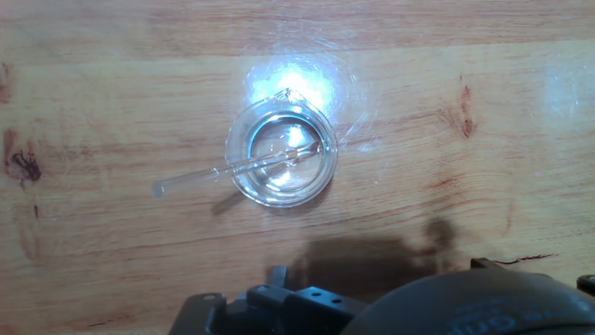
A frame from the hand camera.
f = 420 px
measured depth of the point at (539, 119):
42.6 cm
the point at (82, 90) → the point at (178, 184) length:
13.5 cm
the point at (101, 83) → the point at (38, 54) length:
7.1 cm
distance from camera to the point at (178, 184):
43.1 cm
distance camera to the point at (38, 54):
42.8 cm
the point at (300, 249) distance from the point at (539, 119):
27.5 cm
